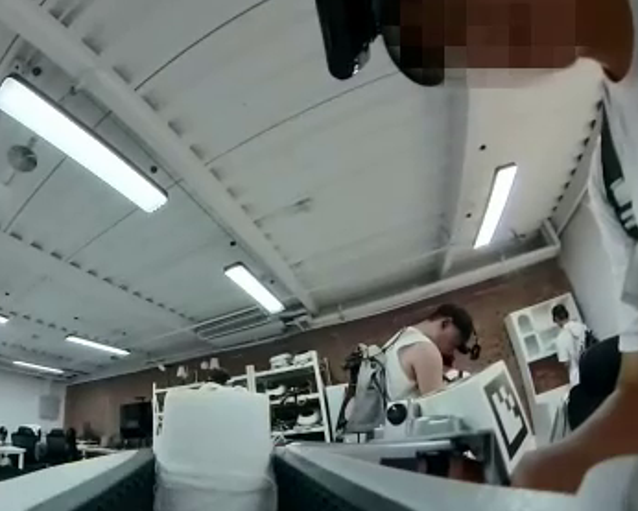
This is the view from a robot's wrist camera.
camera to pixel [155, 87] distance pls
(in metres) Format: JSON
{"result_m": 1.43}
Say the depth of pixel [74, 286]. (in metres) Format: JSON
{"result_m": 2.43}
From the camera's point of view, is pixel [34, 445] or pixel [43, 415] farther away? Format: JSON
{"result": "pixel [43, 415]"}
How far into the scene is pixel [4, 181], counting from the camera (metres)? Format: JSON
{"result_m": 1.10}
